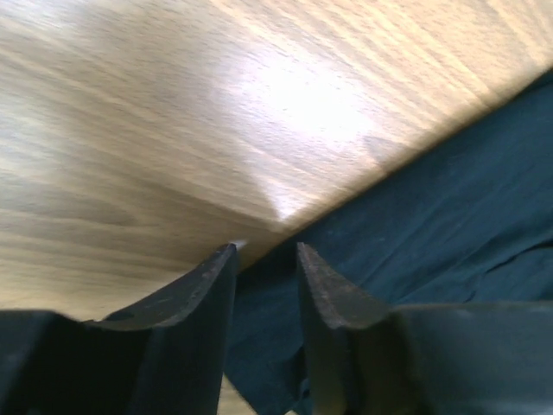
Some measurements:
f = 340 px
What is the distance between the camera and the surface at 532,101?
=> 188 millimetres.
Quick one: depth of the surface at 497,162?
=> 196 millimetres.
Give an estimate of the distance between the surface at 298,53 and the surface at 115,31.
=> 63 millimetres.
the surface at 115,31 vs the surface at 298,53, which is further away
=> The surface at 298,53.
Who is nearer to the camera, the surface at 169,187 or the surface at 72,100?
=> The surface at 72,100.
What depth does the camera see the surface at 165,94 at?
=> 115 millimetres.
